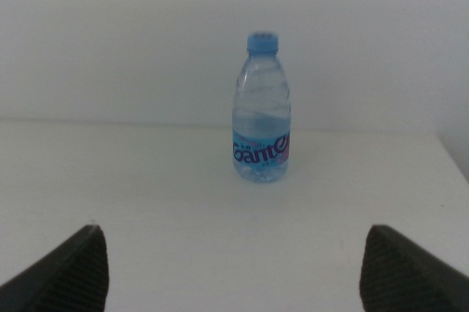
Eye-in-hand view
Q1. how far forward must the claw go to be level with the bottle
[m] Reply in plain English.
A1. 0.319m ahead.

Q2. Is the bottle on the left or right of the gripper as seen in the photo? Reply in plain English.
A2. Right!

